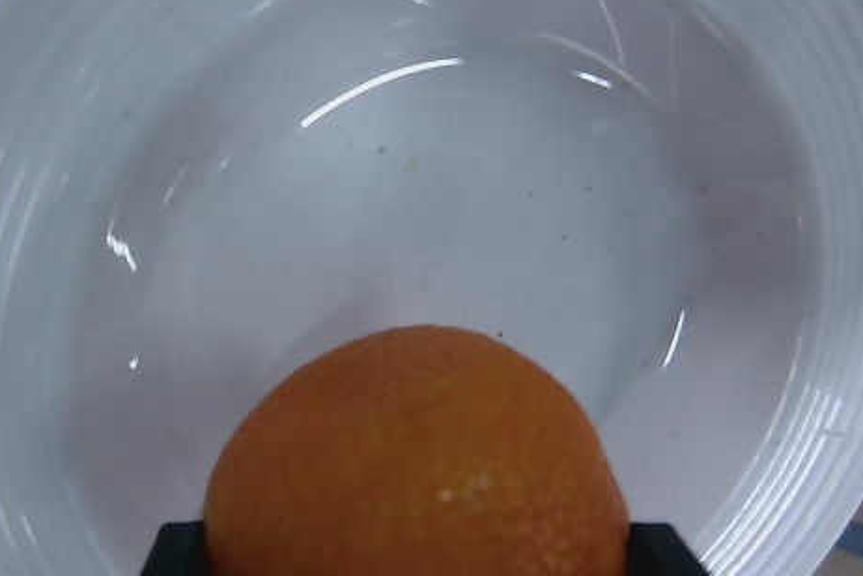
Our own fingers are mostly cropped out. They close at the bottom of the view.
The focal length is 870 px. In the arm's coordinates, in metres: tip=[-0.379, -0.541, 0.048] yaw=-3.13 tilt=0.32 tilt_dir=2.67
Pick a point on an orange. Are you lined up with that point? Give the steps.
Orange: at (419, 517)
Where the gripper would land: (410, 561)
Gap right in the picture ≈ -0.005 m
Gap up in the picture ≈ 0.021 m
Picture right, in the arm's axes = (cos(yaw), sin(yaw)) = (cos(-3.13), sin(-3.13)) = (-1.000, -0.012)
Picture up, in the arm's axes = (-sin(yaw), cos(yaw)) = (0.012, -1.000)
Move = gap right × picture right + gap up × picture up = -0.005 × (-1.000, -0.012) + 0.021 × (0.012, -1.000) = (0.005, -0.021) m
Target = tip + move = (-0.379, -0.541) + (0.005, -0.021) = (-0.374, -0.562) m
Length of the move = √(0.005² + (-0.021)²) = 0.022 m
Lined up (within 0.02 m)? 0.022 ≥ 0.02, so no
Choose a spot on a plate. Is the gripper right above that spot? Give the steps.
Plate: at (555, 77)
Where the gripper would land: (410, 561)
Gap right in the picture ≈ 0.046 m
Gap up in the picture ≈ 0.084 m
Picture right, in the arm's axes = (cos(yaw), sin(yaw)) = (cos(-3.13), sin(-3.13)) = (-1.000, -0.012)
Picture up, in the arm's axes = (-sin(yaw), cos(yaw)) = (0.012, -1.000)
Move = gap right × picture right + gap up × picture up = 0.046 × (-1.000, -0.012) + 0.084 × (0.012, -1.000) = (-0.045, -0.085) m
Target = tip + move = (-0.379, -0.541) + (-0.045, -0.085) = (-0.424, -0.626) m
Length of the move = √((-0.045)² + (-0.085)²) = 0.096 m
Lined up (within 0.02 m)? 0.096 ≥ 0.02, so no
